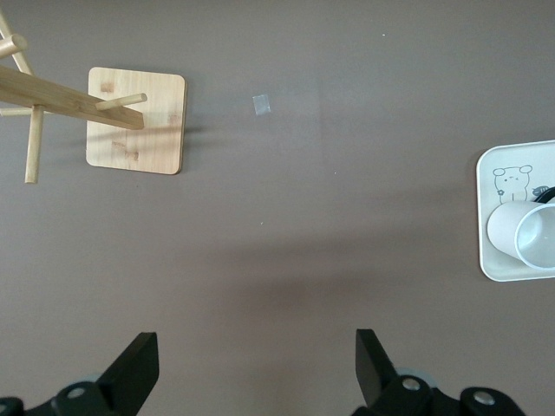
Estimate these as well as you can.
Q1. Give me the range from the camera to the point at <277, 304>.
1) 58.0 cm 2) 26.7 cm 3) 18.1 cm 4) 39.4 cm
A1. 1

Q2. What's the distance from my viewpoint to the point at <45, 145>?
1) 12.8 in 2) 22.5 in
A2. 2

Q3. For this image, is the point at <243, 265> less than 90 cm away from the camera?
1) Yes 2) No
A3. 1

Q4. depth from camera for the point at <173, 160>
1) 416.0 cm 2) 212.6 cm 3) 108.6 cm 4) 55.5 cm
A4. 4

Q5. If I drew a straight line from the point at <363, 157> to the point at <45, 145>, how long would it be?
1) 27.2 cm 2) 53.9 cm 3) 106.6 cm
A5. 2

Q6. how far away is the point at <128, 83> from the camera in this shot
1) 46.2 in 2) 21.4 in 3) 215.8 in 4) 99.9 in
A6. 2

